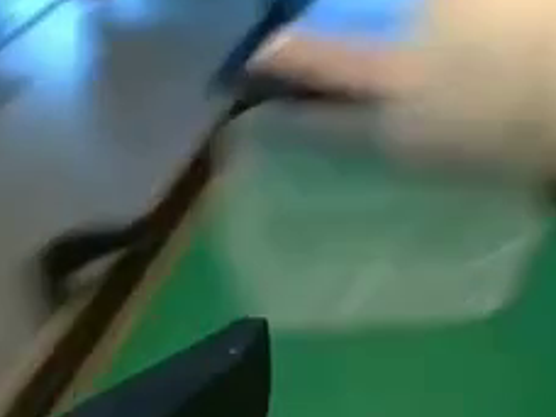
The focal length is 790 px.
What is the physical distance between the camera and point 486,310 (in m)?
0.528

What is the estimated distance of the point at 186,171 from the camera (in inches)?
24.85

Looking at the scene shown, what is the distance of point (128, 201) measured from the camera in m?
1.821

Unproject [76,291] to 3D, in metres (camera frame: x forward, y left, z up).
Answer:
(0.551, 0.128, -0.055)

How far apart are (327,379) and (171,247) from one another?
0.155 metres

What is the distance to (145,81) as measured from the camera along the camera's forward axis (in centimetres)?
216.1

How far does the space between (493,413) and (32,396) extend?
275 mm

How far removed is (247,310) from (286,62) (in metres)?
0.273

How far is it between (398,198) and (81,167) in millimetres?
1416

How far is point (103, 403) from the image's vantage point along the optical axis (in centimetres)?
8.2

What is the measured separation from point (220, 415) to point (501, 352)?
0.452 metres

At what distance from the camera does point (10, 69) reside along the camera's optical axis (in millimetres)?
2213

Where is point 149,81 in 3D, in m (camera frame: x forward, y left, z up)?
(2.160, 0.320, 0.330)

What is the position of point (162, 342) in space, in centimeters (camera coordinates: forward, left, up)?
(53.2, 7.2, -8.7)

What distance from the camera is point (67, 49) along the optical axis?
2.277m

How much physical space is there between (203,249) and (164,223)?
0.033 m

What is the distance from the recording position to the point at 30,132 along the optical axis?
2.019m

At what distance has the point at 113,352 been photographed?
52.7cm
